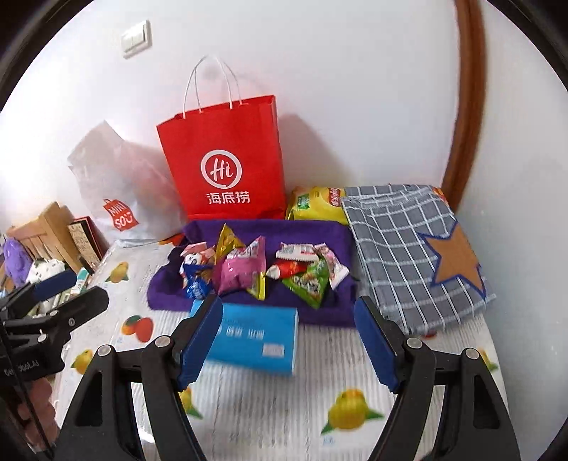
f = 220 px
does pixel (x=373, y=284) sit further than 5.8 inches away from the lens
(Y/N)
Y.
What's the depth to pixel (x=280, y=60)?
Approximately 13.3 inches.
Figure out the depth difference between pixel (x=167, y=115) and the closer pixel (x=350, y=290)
Approximately 3.2 inches.
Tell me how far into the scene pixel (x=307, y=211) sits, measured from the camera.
Approximately 18.2 inches.
